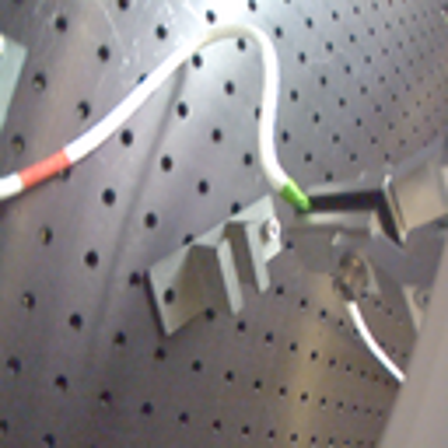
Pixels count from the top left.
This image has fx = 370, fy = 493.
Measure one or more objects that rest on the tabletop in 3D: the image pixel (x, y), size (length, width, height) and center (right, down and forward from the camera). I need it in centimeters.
gray metal bracket: [211, 271]; [8.8, 3.1, 2.9]; [0.4, 1.7, 20.3] cm

